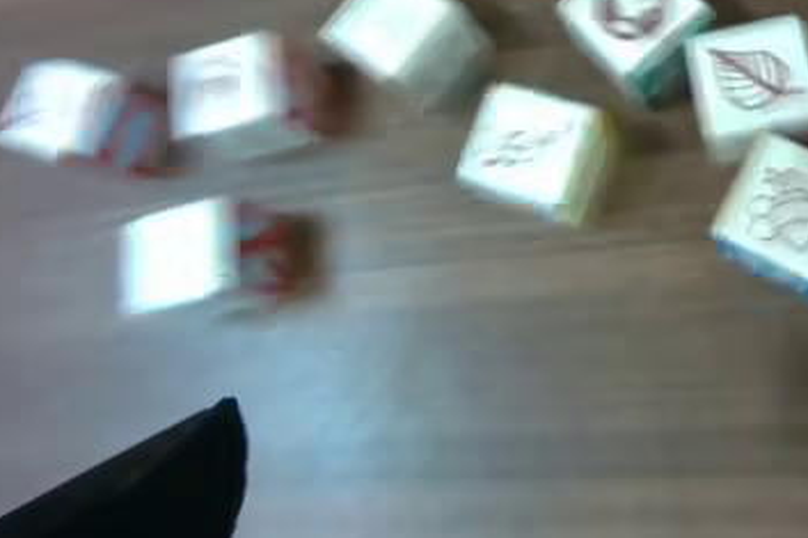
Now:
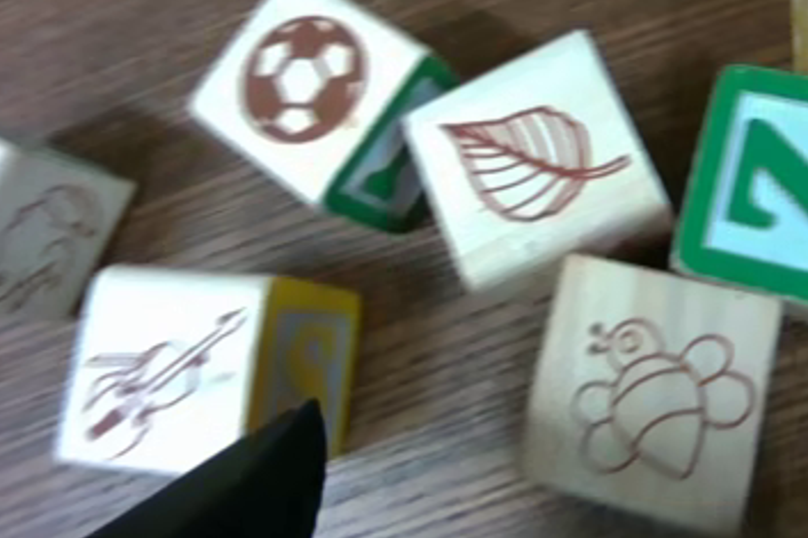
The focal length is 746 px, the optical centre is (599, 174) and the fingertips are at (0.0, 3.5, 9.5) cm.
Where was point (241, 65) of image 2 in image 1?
out of view
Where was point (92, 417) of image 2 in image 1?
[483, 157]
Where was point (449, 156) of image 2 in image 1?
[708, 66]
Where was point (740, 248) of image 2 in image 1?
out of view
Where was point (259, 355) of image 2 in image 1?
[580, 148]
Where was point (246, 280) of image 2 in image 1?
[582, 106]
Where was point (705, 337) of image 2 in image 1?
out of view
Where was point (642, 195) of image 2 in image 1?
out of view
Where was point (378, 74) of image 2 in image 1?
[673, 12]
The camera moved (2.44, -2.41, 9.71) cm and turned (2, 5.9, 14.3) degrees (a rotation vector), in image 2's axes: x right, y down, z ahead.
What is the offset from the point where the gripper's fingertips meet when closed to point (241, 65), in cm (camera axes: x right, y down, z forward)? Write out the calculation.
Same point in image 1: out of view, so can't triangulate
Depth ≈ 12.8 cm
Right of the camera = (x - centre x) · depth / focal length = (241 - 599) · 12.8 / 746 = -6.1 cm
Down from the camera = (y - centre y) · depth / focal length = (65 - 174) · 12.8 / 746 = -1.9 cm
From the fingertips = (right, down, depth) - fingertips = (-6.1, -1.9, 12.8) - (0.0, 3.5, 9.5) = (-6.1, -5.4, 3.3) cm
Between the fingers? no
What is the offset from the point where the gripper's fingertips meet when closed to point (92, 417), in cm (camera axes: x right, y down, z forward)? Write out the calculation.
Same point in image 1: (483, 157)
Lens distortion: small
Without the rotation = (483, 157) rotated by (-2, -5.9, -14.3) degrees = (406, 222)
Disparity in x = 406 - 92 = 314 px
Pixels from centre = 406 - 599 = -193 px
Depth = (focal length · move right - pixels from centre · move ahead) / disparity = (746 · 2.44 - (-193) · 9.71) / 314 = (1820.24 - (-1874.03)) / 314 = 3694.27 / 314 = 11.8 cm
Right of the camera = (x - centre x) · depth / focal length = (92 - 599) · 11.8 / 746 = -8.0 cm
Down from the camera = (y - centre y) · depth / focal length = (417 - 174) · 11.8 / 746 = 3.8 cm
From the fingertips = (right, down, depth) - fingertips = (-8.0, 3.8, 11.8) - (0.0, 3.5, 9.5) = (-8.0, 0.3, 2.3) cm
Between the fingers? no
